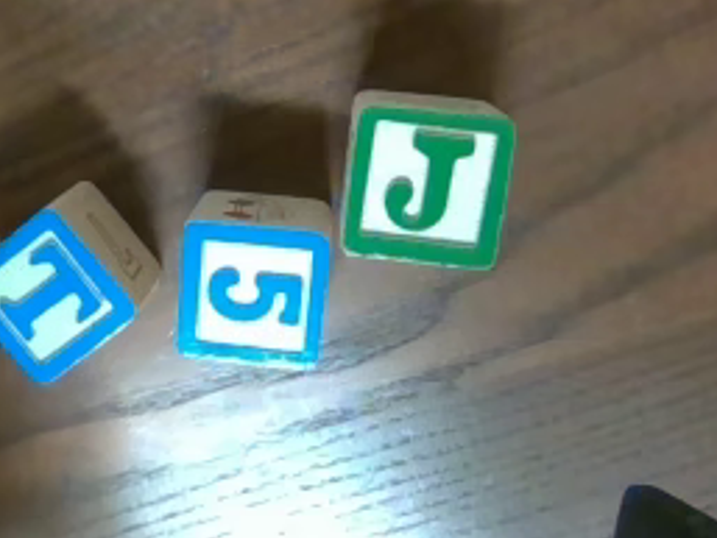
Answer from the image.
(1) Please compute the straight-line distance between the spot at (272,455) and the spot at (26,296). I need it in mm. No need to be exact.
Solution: The real-world distance between the spot at (272,455) and the spot at (26,296) is approximately 78 millimetres.
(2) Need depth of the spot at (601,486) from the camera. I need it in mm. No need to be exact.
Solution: The spot at (601,486) sits 234 millimetres from the camera.
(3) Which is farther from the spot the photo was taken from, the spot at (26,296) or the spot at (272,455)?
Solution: As for the spot at (26,296) and the spot at (272,455), the farther away is the spot at (272,455).
